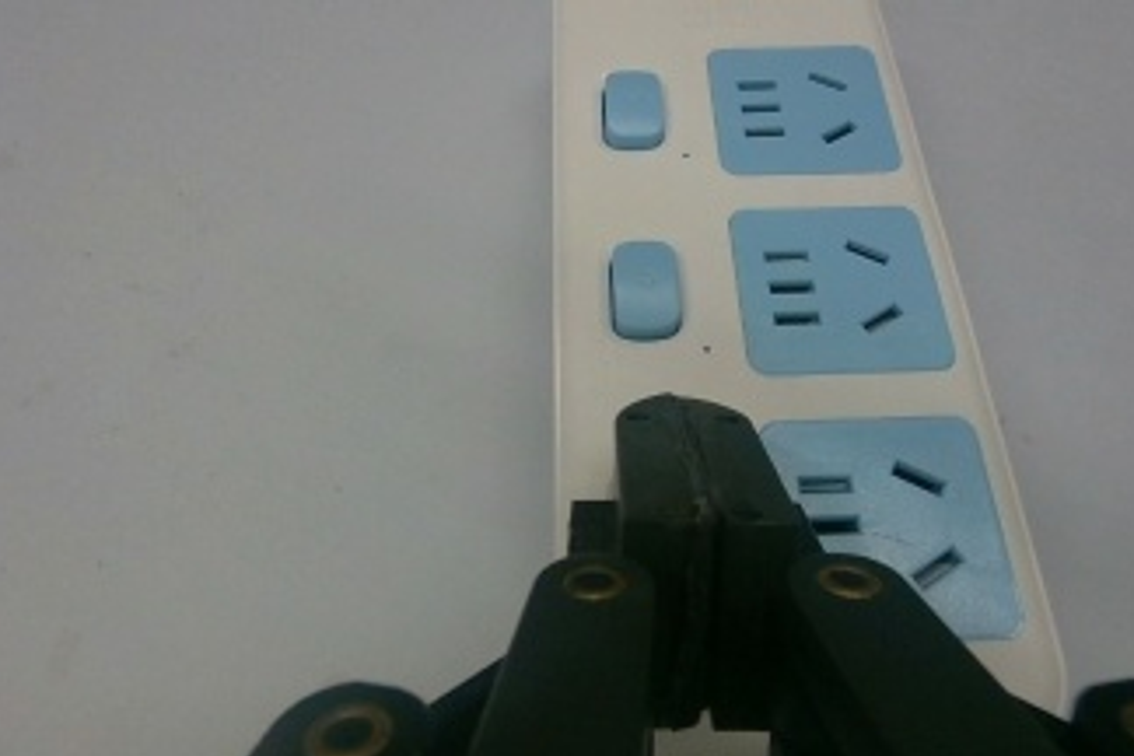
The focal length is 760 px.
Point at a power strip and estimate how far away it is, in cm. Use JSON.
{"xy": [761, 295], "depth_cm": 12.9}
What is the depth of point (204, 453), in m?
0.148
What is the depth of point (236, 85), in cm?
19.3
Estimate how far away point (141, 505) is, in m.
0.143
